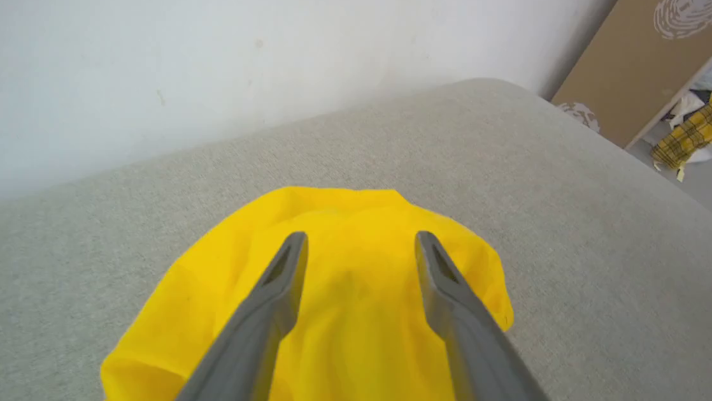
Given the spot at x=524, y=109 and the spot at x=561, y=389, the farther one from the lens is the spot at x=524, y=109.
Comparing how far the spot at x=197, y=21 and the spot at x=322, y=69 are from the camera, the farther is the spot at x=322, y=69.
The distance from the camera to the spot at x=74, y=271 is 0.207 m.
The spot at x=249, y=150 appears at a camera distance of 0.323 m.
